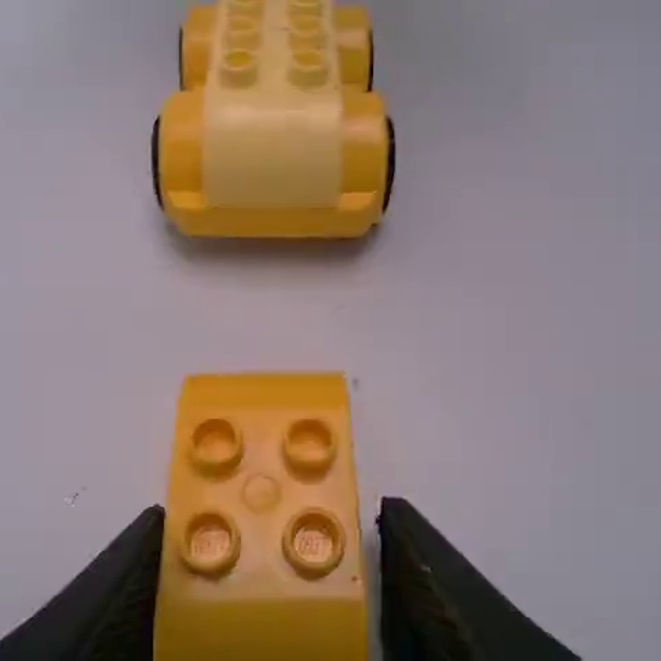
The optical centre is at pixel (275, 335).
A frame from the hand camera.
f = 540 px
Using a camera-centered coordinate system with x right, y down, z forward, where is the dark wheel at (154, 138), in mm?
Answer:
-30, -50, 136
